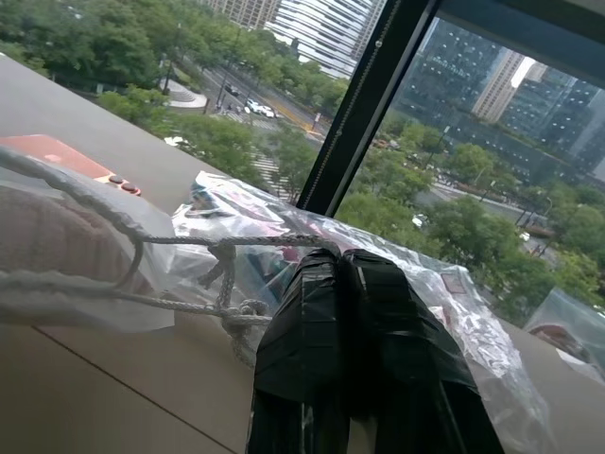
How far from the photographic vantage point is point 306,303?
2.75 inches

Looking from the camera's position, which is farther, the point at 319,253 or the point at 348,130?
the point at 348,130

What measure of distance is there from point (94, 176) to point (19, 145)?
0.287 feet

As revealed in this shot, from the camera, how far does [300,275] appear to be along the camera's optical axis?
0.083m

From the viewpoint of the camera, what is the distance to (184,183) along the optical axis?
43.8 cm

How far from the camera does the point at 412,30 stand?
1.952ft

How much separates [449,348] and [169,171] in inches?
17.15

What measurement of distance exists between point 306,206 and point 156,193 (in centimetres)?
39.6

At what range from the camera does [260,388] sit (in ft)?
0.197

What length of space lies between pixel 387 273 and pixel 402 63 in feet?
2.147

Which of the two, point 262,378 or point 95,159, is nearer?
point 262,378

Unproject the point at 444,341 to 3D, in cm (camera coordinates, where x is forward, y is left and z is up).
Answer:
(6.6, -2.6, -2.0)

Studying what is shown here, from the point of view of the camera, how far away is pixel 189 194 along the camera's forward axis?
1.341ft

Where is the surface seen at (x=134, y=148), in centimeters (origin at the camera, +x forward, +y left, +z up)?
(47.4, 20.8, 10.0)

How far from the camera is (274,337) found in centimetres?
6.7

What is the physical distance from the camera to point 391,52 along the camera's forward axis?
61.3 centimetres

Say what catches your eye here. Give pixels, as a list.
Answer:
- knotted cord (228, 248)

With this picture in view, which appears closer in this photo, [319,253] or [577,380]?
[319,253]
